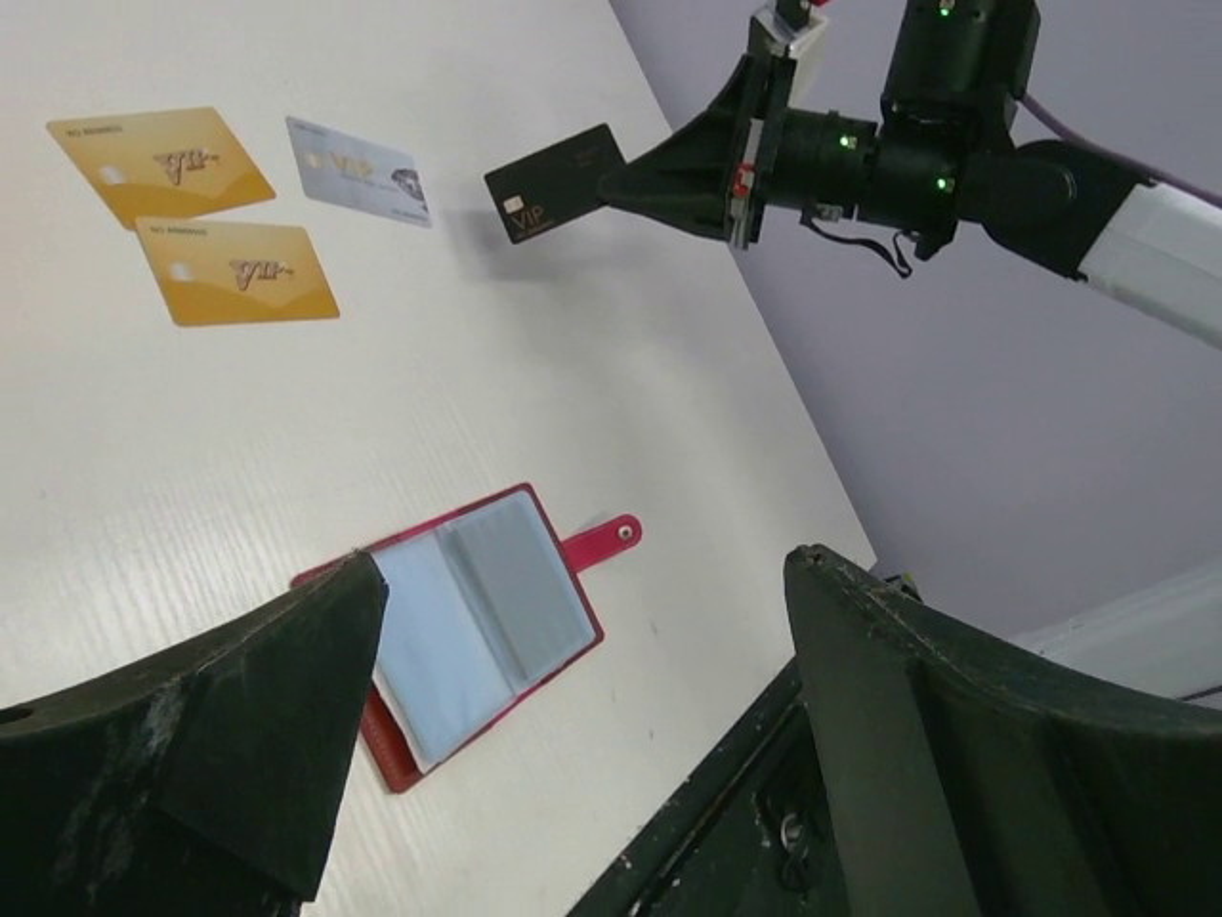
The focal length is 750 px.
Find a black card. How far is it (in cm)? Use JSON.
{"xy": [545, 190], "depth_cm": 47.1}
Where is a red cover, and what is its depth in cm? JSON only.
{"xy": [608, 539], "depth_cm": 46.7}
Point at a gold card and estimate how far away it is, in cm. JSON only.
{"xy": [155, 163], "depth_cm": 34.6}
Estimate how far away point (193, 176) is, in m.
0.358
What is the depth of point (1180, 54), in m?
0.590
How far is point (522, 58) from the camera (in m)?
0.638
